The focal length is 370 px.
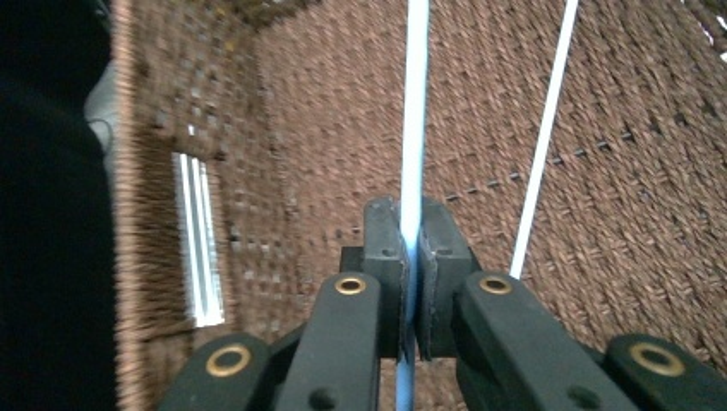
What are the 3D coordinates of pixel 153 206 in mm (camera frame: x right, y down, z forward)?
(-85, 0, 149)

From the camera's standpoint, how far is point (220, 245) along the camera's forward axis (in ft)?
0.587

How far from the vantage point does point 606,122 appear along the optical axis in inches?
7.74

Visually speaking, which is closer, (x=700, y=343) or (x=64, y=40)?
(x=700, y=343)

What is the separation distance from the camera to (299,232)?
9.47 inches

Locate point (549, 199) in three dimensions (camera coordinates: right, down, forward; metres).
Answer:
(0.099, -0.003, 0.198)

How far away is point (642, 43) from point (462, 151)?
110 mm

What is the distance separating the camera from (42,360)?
2.207ft

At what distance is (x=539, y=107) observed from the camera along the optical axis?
21.0cm

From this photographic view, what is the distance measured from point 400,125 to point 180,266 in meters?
0.148

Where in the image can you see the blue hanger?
(414, 129)

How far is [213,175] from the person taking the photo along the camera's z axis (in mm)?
189

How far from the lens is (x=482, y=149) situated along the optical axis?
215mm

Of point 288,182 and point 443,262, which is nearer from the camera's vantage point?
point 443,262

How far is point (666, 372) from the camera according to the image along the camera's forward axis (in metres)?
0.053

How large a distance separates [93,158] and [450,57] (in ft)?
3.665

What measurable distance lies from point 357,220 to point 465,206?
65 mm

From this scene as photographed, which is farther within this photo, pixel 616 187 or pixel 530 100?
pixel 530 100
